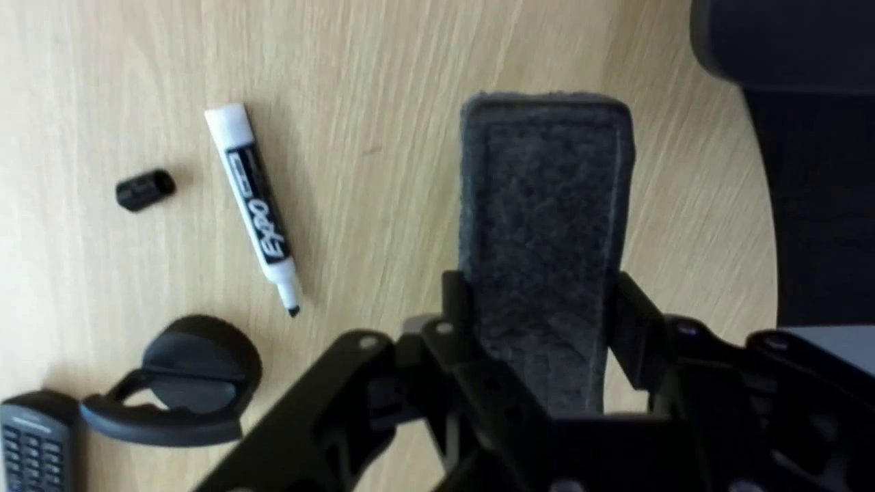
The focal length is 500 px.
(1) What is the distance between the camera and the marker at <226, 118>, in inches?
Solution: It's about 9.4 in away.
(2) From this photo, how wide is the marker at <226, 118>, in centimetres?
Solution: Around 1.7 cm, I'd say.
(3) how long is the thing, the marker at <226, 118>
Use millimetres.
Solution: About 116 mm, I think.
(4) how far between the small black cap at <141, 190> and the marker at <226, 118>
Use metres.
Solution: The distance is about 0.067 m.
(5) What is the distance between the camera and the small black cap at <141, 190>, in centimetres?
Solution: Close to 26.2 cm.
